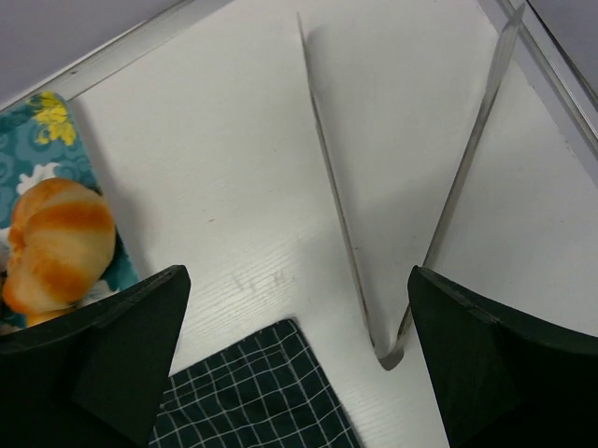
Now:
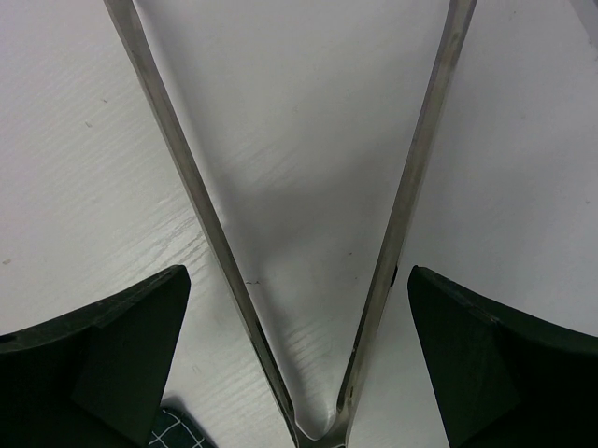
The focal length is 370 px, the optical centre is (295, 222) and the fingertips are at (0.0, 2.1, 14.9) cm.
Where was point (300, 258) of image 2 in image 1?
[385, 237]
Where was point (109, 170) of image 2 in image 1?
[281, 175]
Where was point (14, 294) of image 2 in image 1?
[211, 240]
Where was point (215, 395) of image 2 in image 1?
[320, 318]
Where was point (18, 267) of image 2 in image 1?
[217, 224]
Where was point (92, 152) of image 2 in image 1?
[274, 164]
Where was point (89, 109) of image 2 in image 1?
[276, 141]
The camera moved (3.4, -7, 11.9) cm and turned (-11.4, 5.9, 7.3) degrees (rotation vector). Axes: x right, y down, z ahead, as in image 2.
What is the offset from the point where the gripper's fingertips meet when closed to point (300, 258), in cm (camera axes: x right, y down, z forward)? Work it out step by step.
Match in image 1: (385, 237)
Lens distortion: small
Without the rotation = (385, 237) rotated by (11.4, -5.9, -7.3) degrees = (343, 154)
Shift in y = 154 - 258 = -104 px
Pixels from centre = 154 - 222 = -68 px
Depth = (focal length × move down - pixels from centre × move ahead) / shift = (370 × (-7) - (-68) × 11.9) / (-104) = (-2590 - (-809.2)) / (-104) = -1780.8 / (-104) = 17.1 cm
Right of the camera = (x - centre x) × depth / focal length = (300 - 295) × 17.1 / 370 = 0.2 cm
Down from the camera = (y - centre y) × depth / focal length = (258 - 222) × 17.1 / 370 = 1.7 cm
Offset = (right, down, depth) - fingertips = (0.2, 1.7, 17.1) - (0.0, 2.1, 14.9) = (0.2, -0.4, 2.2) cm
Between the fingers? no
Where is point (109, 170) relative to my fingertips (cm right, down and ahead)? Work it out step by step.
Match in image 1: (281, 175)
Lens distortion: small
Without the rotation = (281, 175) rotated by (11.4, -5.9, -7.3) degrees = (230, 101)
Shift in x = 230 - 109 = 121 px
Pixels from centre = 230 - 295 = -65 px
Depth = (focal length × move right - pixels from centre × move ahead) / shift = (370 × 3.4 - (-65) × 11.9) / 121 = (1258 - (-773.5)) / 121 = 2031.5 / 121 = 16.8 cm
Right of the camera = (x - centre x) × depth / focal length = (109 - 295) × 16.8 / 370 = -8.4 cm
Down from the camera = (y - centre y) × depth / focal length = (170 - 222) × 16.8 / 370 = -2.4 cm
Offset = (right, down, depth) - fingertips = (-8.4, -2.4, 16.8) - (0.0, 2.1, 14.9) = (-8.4, -4.5, 1.9) cm
Between the fingers? no
